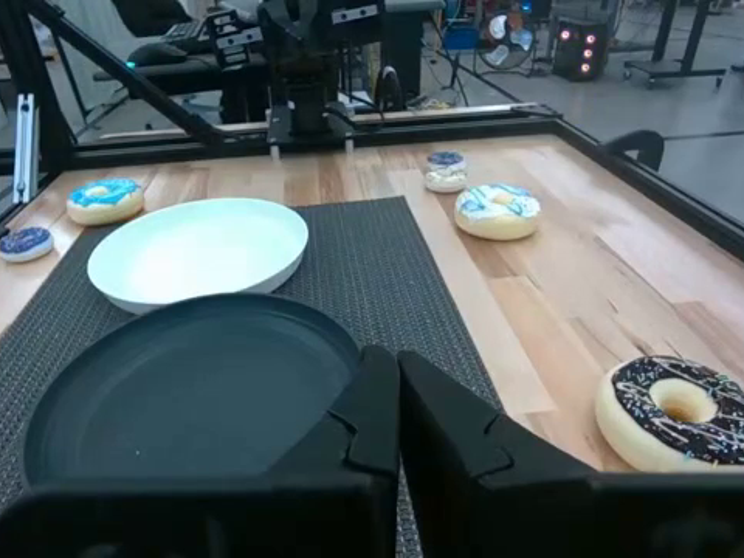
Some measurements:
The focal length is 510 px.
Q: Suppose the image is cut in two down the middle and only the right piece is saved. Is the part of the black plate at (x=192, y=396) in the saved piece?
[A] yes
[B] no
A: B
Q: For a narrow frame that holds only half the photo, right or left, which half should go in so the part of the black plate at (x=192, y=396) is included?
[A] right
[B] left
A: B
